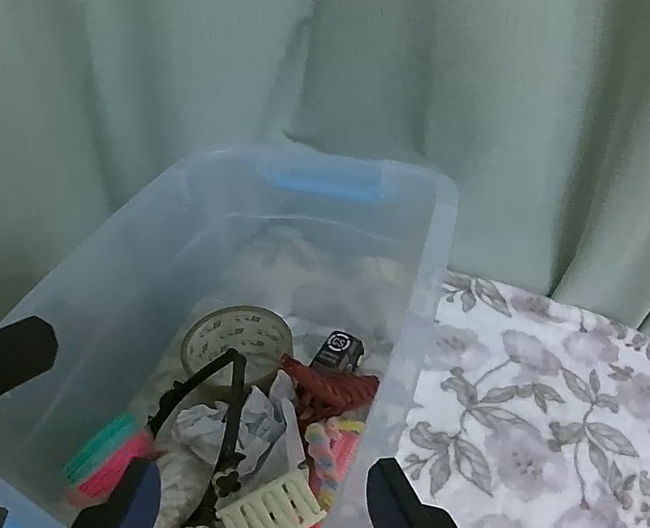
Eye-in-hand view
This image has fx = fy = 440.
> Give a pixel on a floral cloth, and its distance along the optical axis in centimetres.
(x=575, y=439), 30.6 cm
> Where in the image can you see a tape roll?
(x=234, y=335)
